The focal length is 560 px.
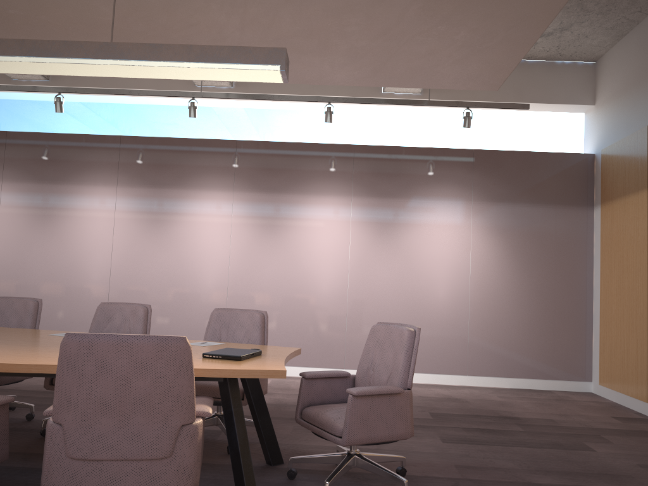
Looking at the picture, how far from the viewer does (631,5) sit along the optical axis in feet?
19.3

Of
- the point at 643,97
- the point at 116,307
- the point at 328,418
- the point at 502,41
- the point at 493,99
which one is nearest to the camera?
the point at 328,418

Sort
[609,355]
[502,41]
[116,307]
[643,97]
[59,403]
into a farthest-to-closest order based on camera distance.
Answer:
[609,355], [643,97], [116,307], [502,41], [59,403]

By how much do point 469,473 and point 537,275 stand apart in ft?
13.4

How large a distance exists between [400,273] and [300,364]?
5.66 ft

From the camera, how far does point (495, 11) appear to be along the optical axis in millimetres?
3844

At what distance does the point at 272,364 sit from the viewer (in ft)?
9.50

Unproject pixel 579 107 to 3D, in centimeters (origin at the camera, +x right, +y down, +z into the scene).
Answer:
(339, -179, 744)

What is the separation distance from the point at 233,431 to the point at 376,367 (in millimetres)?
1062

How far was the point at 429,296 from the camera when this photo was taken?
7186 millimetres

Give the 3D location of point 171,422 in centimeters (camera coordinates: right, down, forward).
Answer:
(-59, 70, 218)

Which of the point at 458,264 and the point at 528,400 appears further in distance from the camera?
the point at 458,264

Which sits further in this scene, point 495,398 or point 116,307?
point 495,398

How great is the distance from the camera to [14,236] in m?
7.42

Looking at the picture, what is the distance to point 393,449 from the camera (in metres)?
4.11

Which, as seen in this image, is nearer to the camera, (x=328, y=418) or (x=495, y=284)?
(x=328, y=418)

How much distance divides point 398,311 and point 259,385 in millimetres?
3889

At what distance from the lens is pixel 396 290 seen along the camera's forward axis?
7.20m

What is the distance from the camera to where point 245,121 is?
7.78m

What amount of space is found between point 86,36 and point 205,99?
3292 millimetres

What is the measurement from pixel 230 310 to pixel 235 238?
2.93 meters

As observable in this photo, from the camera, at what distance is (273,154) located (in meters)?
7.40

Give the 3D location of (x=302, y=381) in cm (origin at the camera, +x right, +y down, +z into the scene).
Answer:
(-13, 87, 350)
